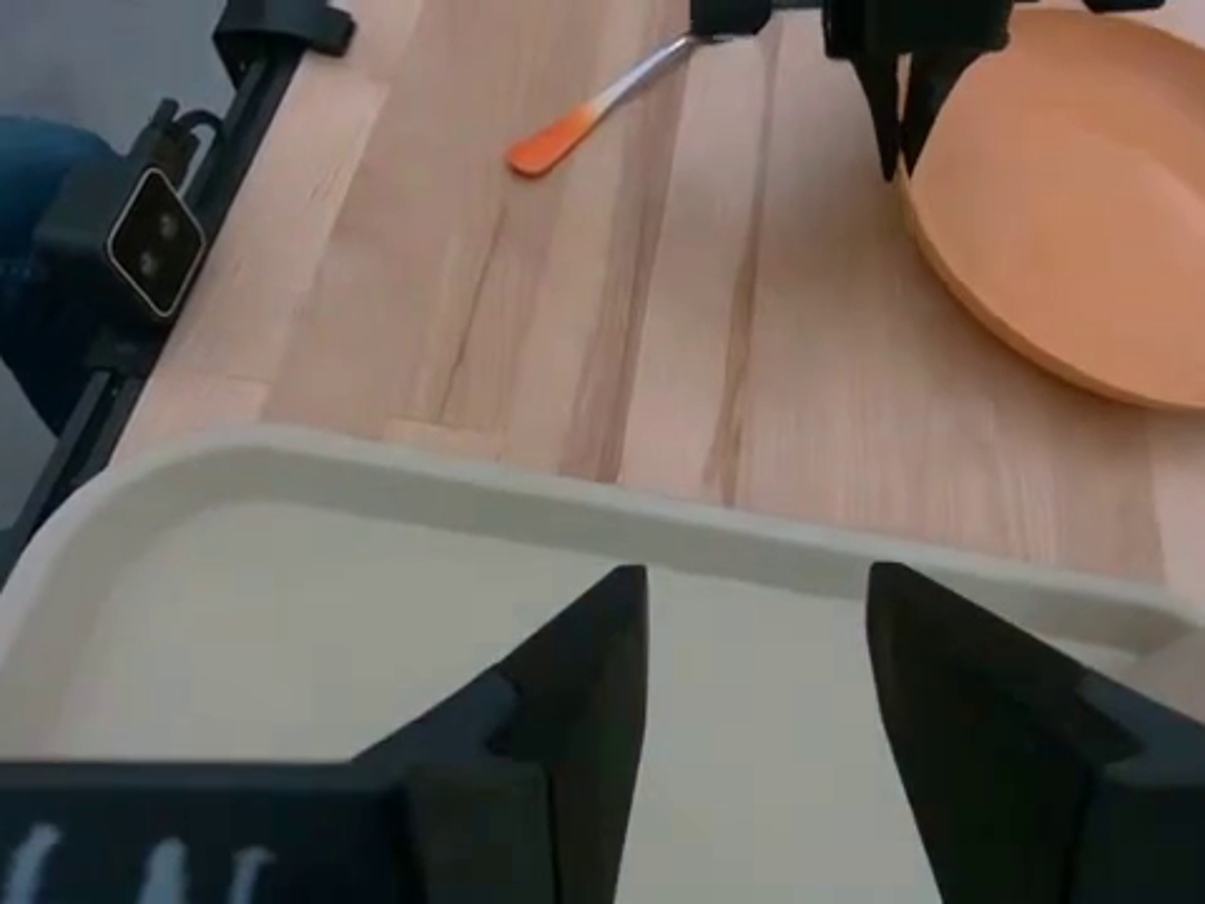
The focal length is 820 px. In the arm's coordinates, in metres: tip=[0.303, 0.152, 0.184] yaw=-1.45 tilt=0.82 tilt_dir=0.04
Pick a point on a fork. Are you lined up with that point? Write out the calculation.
Fork: at (598, 114)
Where the gripper would land, going straight down: (652, 752)
Error right in the picture ≈ -0.031 m
Error up in the picture ≈ 0.290 m
Picture right, in the arm's axes = (cos(yaw), sin(yaw)) = (cos(-1.45), sin(-1.45)) = (0.121, -0.993)
Picture up, in the arm's axes = (-sin(yaw), cos(yaw)) = (0.993, 0.121)
Move = error right × picture right + error up × picture up = -0.031 × (0.121, -0.993) + 0.290 × (0.993, 0.121) = (0.284, 0.066) m
Target = tip + move = (0.303, 0.152) + (0.284, 0.066) = (0.587, 0.218) m
Distance to move = √(0.284² + 0.066²) = 0.292 m
Lined up (within 0.02 m)? 0.292 ≥ 0.02, so no
